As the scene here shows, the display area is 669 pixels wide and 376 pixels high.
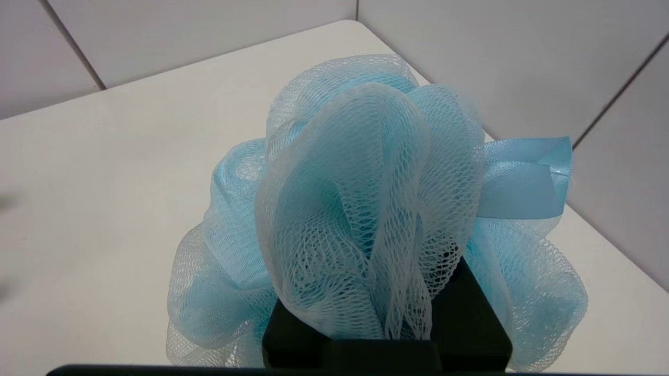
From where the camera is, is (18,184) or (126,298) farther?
(18,184)

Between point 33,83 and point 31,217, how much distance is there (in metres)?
0.198

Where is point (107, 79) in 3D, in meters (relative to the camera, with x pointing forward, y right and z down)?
(0.473, -0.322, -0.158)

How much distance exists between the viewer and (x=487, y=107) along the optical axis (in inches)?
16.78

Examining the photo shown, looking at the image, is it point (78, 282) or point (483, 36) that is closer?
point (78, 282)

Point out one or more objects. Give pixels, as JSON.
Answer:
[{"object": "pouf", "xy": [366, 209]}]

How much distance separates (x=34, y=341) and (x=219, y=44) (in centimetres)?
43.1

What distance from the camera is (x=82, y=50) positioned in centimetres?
43.4

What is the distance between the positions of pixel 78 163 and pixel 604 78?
1.807 feet

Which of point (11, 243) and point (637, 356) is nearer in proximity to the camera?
point (637, 356)

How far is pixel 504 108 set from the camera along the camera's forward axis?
404mm

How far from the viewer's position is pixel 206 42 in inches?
19.95

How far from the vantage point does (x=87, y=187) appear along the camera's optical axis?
376 millimetres

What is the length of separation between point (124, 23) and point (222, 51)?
0.439ft

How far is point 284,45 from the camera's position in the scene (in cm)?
55.1

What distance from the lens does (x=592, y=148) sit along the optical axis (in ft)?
1.081

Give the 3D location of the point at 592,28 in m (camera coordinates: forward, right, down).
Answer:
(0.289, 0.218, -0.140)

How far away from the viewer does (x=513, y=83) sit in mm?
379
